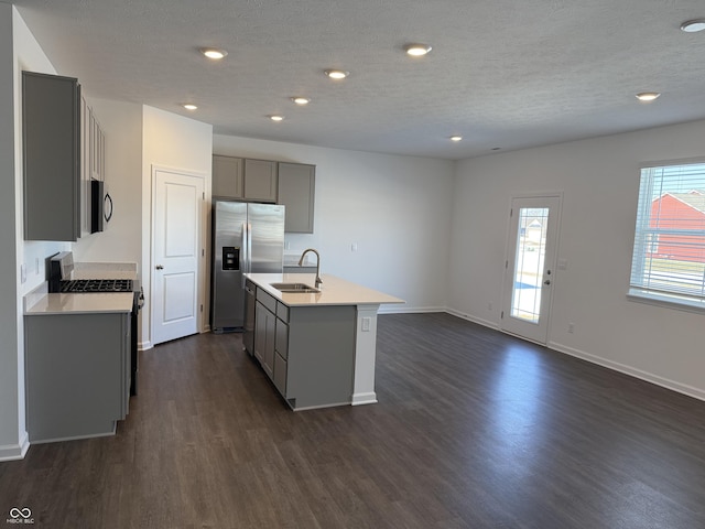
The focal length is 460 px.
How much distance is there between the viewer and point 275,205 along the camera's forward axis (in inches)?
241

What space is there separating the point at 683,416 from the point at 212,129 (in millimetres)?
5784

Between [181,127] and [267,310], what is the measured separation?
2.55 metres

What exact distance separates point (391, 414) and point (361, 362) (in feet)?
1.56

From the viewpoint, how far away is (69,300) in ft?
10.6

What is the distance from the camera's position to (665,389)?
4.57 m

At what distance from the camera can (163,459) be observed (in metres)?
2.81

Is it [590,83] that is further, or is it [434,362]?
[434,362]

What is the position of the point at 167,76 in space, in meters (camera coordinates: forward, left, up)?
(3.73, 1.50, 1.53)

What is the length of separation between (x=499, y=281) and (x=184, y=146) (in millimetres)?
4776

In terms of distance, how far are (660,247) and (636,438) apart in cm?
226

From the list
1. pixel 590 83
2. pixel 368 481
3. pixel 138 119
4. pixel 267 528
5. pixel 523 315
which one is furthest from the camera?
pixel 523 315

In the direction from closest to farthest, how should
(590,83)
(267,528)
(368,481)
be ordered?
(267,528) < (368,481) < (590,83)

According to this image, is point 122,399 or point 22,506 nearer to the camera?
point 22,506

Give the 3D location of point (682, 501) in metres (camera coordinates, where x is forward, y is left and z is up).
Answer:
(2.63, -1.89, -1.36)

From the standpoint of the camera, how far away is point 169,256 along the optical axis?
524 cm

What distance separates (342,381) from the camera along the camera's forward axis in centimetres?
377

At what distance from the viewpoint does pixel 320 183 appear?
7070 millimetres

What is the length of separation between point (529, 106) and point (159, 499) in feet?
13.5

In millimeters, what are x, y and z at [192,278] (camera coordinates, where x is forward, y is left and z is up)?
(5617, 1962, -169)

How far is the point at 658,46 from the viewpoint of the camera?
8.84ft

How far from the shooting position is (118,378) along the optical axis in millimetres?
3043

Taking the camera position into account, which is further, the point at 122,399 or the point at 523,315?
the point at 523,315
